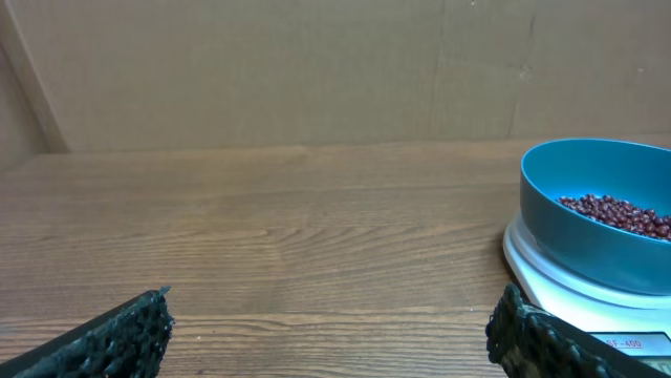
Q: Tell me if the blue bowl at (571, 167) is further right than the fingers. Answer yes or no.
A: Yes.
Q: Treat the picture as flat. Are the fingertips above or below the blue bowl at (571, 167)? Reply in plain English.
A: The fingertips appear below the blue bowl at (571, 167) in the picture.
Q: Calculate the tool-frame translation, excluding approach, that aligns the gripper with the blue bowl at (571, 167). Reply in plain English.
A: The alignment correction needed for the blue bowl at (571, 167) in the tool frame is 0.243 metres right and 0.061 metres down.
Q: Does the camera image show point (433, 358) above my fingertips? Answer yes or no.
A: No.
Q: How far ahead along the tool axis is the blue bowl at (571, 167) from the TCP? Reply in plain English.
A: Counting only the direction the gripper points, the blue bowl at (571, 167) is ahead of the jaw tips by 0.254 metres.
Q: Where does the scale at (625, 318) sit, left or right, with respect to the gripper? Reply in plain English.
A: In the photo, the scale at (625, 318) is found to the right of the gripper.
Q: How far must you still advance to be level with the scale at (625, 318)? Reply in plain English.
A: The along-axis distance from the fingertips to the scale at (625, 318) works out to 0.114 metres.
